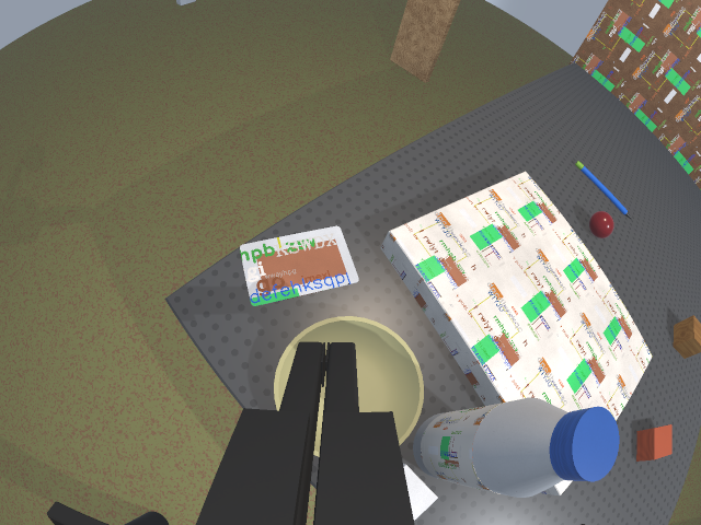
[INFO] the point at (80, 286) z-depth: 0.928 m
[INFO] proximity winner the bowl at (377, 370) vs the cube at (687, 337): the bowl
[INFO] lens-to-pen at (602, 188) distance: 0.395 m
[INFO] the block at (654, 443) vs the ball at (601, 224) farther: the ball
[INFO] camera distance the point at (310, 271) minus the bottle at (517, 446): 0.147 m
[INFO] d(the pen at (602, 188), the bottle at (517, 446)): 0.453 m
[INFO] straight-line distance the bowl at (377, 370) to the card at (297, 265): 0.101 m
